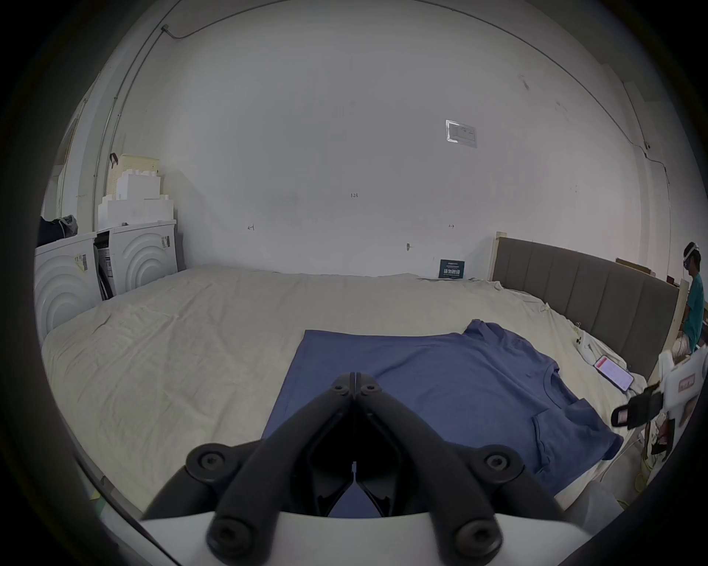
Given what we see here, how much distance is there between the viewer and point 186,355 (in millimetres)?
362

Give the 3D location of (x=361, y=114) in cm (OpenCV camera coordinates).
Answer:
(4.2, -101.3, 98.3)

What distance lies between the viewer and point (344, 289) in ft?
2.940

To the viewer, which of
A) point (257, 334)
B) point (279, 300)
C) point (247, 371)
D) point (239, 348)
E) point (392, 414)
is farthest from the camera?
point (279, 300)

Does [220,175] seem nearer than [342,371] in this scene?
No

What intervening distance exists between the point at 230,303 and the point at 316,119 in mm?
1133

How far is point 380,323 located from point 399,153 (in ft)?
3.307

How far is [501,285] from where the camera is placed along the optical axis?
0.939m

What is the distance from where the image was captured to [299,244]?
3.975ft

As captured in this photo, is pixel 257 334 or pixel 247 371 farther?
pixel 257 334

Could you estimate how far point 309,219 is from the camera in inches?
46.14

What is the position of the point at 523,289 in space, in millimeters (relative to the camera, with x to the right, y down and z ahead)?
(855, 31, 835)

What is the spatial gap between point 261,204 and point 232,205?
0.218 meters

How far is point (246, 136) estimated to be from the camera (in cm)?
100.7

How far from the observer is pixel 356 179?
110.7 centimetres

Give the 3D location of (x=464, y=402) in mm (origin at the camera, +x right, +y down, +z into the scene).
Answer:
(200, 218, 309)

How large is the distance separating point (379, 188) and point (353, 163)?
209mm

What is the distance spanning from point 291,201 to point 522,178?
1.595 metres

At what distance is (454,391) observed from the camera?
339mm

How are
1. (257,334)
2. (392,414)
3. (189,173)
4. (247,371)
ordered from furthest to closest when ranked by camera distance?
(189,173) → (257,334) → (247,371) → (392,414)

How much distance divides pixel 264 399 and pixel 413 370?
298mm

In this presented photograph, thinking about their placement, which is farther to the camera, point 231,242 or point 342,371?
point 231,242

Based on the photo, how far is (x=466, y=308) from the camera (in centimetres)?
71.7
